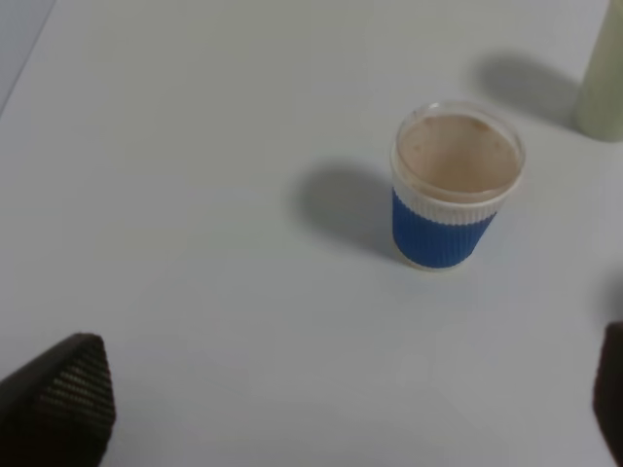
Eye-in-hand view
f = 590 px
Question: Give the depth of the point at <71, 276> relative to the camera. Round it. Say it as you would aloud.
Answer: Forty centimetres.

Question: depth of the point at <50, 125>
Round it. Say it as you would aloud.
Answer: Fifty centimetres.

Question: Next: the point at <137, 126> or the point at <251, 33>, which is closer to the camera?
Answer: The point at <137, 126>.

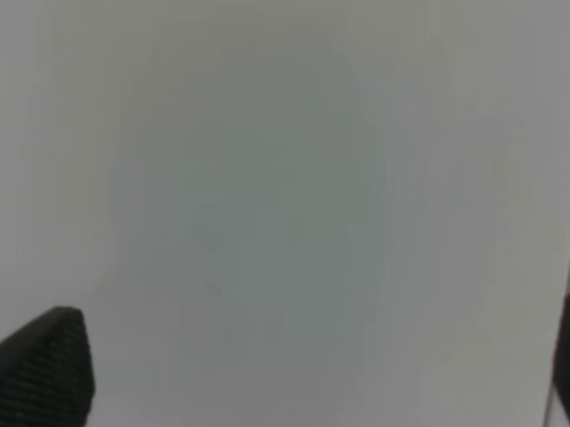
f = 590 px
Question: Give the depth of the point at <468, 84> relative to the camera. Round it. Say it as you would aloud.
Answer: Twenty-seven centimetres.

Question: depth of the point at <326, 240>
Round it. Say it as you would aloud.
Answer: Twenty-nine centimetres.

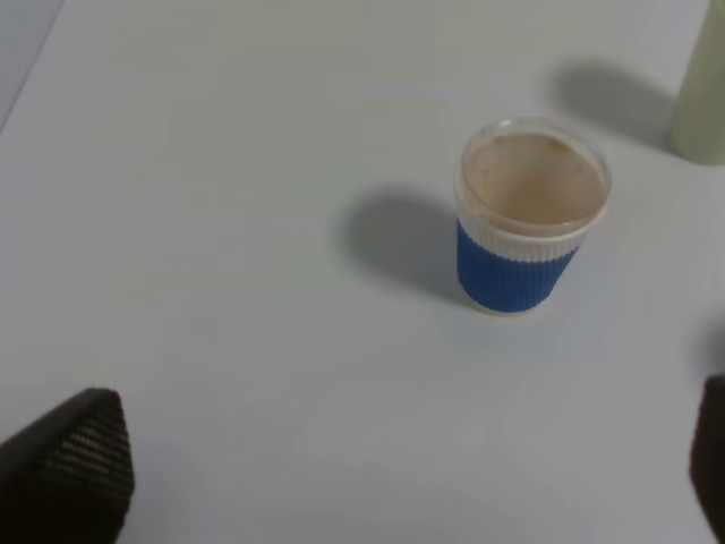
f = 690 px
Question: Give the depth of the point at <340, 170> relative to the camera. Round it. Say it as you would aloud.
Answer: Forty-eight centimetres.

Question: depth of the point at <265, 492>
Round it. Say it as you would aloud.
Answer: Thirty-four centimetres.

